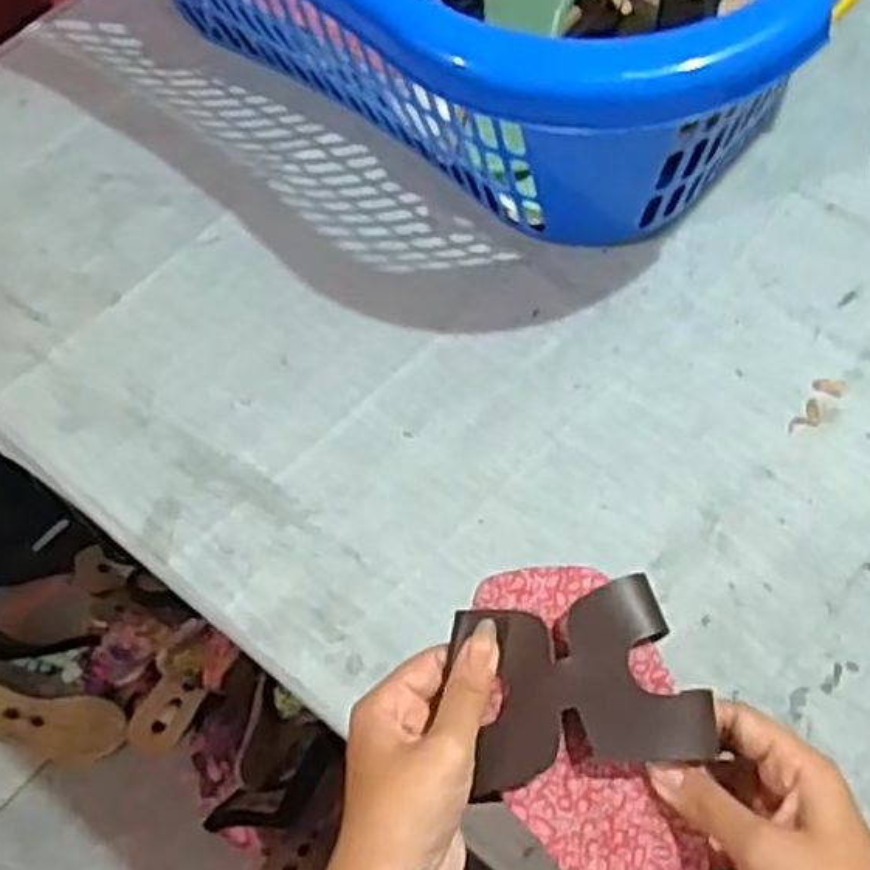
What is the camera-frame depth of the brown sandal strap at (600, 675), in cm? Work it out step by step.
Opposite edges: (472, 778), (720, 737)
True size across the line of sight: about 10.2 cm
Apparent size = sqrt((720 - 472)^2 + (778 - 737)^2) = 251 px
Focal length: about 1000 px
Distance from the camera = focal length * true size / apparent size = 1000 * 10.2 / 251 = 40.6 cm
